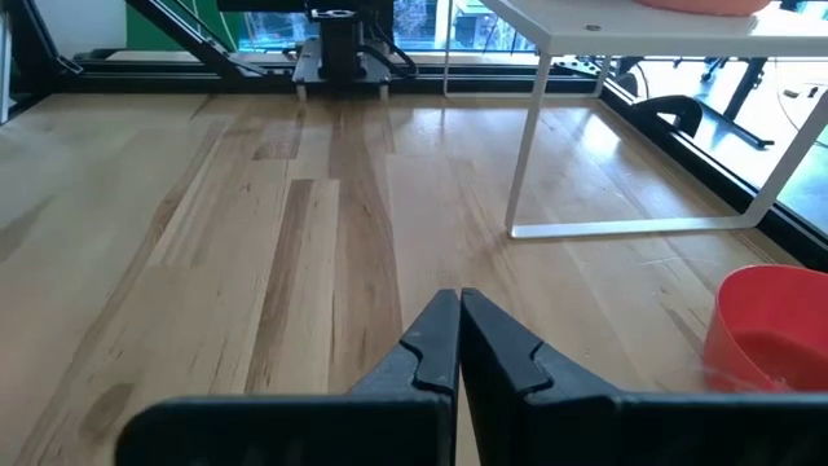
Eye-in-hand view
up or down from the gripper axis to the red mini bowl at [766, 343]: down
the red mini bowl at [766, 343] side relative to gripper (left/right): right
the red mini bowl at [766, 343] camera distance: 25.9 cm
